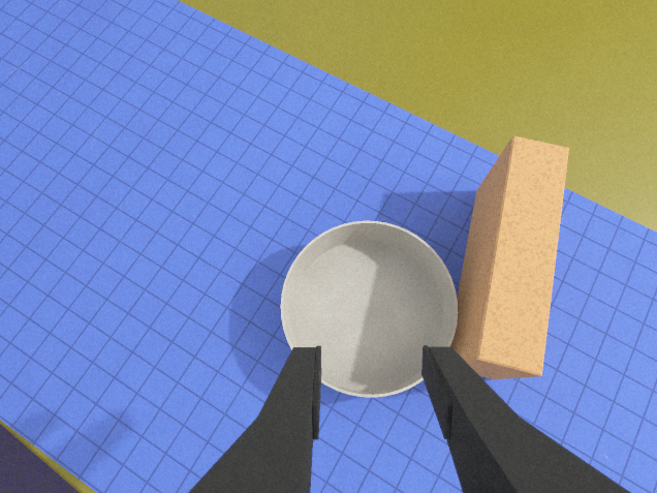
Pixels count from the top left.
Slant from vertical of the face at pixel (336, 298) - 90 deg
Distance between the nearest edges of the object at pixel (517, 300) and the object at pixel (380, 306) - 0.4cm
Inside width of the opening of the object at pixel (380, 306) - 8.5cm
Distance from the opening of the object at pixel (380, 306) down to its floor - 2.7cm
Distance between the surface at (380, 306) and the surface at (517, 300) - 8.0cm
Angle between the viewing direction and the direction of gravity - 17 deg
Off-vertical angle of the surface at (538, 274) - 90 deg
